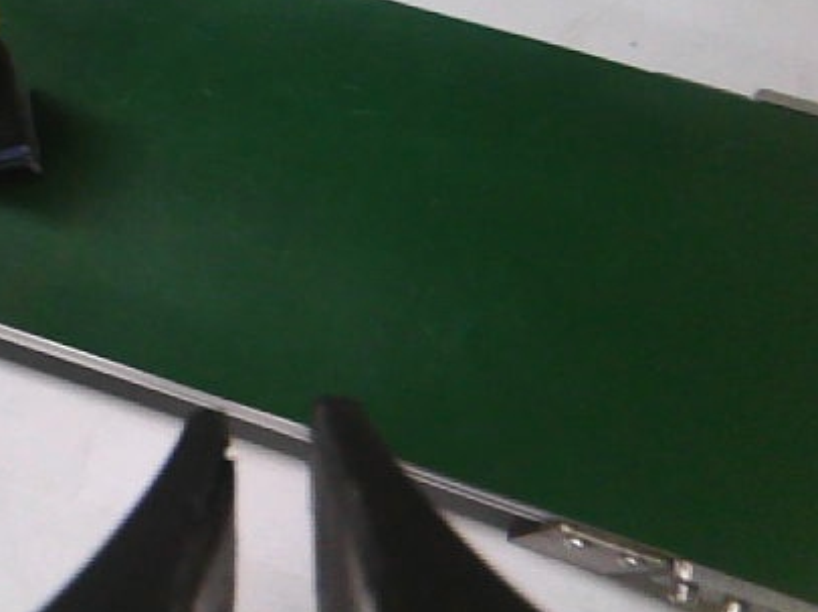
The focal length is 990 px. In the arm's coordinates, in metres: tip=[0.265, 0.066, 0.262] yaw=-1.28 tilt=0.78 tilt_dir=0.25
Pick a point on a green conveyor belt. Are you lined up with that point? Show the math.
Green conveyor belt: pixel (617, 293)
Spot straight below the gripper: (267, 599)
Gap right in the picture ≈ 0.107 m
Gap up in the picture ≈ 0.081 m
Picture right, in the arm's axes = (cos(yaw), sin(yaw)) = (cos(-1.28), sin(-1.28)) = (0.287, -0.958)
Picture up, in the arm's axes = (-sin(yaw), cos(yaw)) = (0.958, 0.287)
Move = gap right * picture right + gap up * picture up = 0.107 * (0.287, -0.958) + 0.081 * (0.958, 0.287) = (0.108, -0.079) m
New position = tip + move = (0.265, 0.066) + (0.108, -0.079) = (0.373, -0.013) m
Distance to move = sqrt(0.108^2 + (-0.079)^2) = 0.134 m
Lined up (within 0.02 m)? 0.134 >= 0.02, so no
